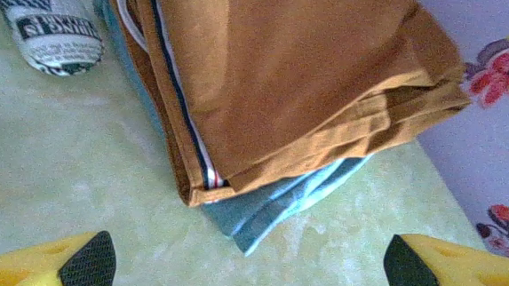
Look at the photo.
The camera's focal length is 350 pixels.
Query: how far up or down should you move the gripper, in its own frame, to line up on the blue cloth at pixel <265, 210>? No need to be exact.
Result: down by 115 millimeters
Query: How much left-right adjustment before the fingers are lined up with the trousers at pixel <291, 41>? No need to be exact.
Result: right by 33 millimeters
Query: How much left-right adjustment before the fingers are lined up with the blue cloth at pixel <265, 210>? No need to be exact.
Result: right by 10 millimeters
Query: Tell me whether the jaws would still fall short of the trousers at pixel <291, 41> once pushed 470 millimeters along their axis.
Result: no
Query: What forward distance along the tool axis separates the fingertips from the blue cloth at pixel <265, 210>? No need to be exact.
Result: 128 millimeters
